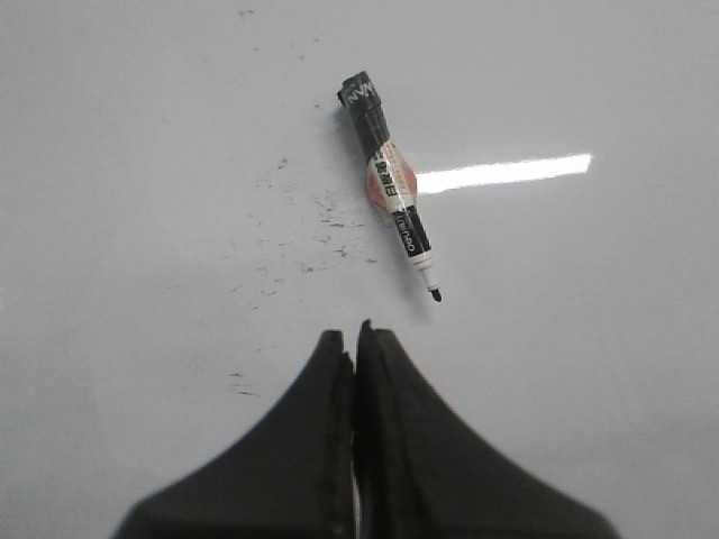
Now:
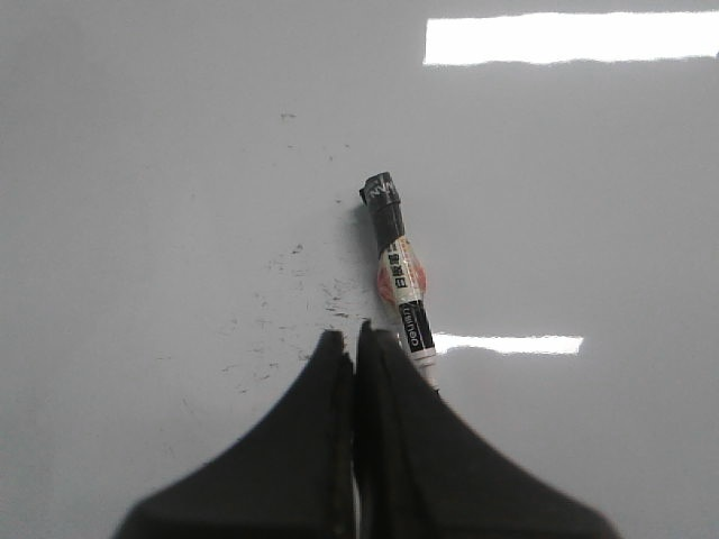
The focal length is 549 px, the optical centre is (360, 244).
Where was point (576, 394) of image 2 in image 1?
[573, 271]
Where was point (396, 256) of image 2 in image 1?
[383, 164]
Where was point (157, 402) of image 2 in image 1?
[177, 327]
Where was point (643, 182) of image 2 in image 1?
[643, 38]
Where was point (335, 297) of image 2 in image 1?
[328, 207]
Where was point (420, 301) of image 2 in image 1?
[413, 206]
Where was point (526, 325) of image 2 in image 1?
[521, 210]
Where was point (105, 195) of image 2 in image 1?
[74, 132]
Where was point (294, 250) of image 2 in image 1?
[280, 165]
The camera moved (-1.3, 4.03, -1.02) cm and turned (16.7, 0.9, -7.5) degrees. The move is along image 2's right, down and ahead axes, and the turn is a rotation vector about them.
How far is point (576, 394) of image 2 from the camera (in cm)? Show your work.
Same point in image 1: (573, 271)
Lens distortion: small
With the camera's turn undone = (573, 271) rotated by (-16.7, -0.9, 7.5) degrees = (560, 467)
Disparity in y = 467 - 394 = 73 px
Pixels from centre = 467 - 244 = 223 px
Depth = (focal length * move down - pixels from centre * move ahead) / disparity = (549 * 4.03 - 223 * (-1.02)) / 73 = (2212.47 - (-227.46)) / 73 = 2439.93 / 73 = 33.4 cm
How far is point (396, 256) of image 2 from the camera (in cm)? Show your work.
Same point in image 1: (383, 164)
Lens distortion: small
With the camera's turn undone = (383, 164) rotated by (-16.7, -0.9, 7.5) degrees = (374, 328)
Disparity in y = 328 - 256 = 72 px
Pixels from centre = 328 - 244 = 84 px
Depth = (focal length * move down - pixels from centre * move ahead) / disparity = (549 * 4.03 - 84 * (-1.02)) / 72 = (2212.47 - (-85.68)) / 72 = 2298.15 / 72 = 31.9 cm
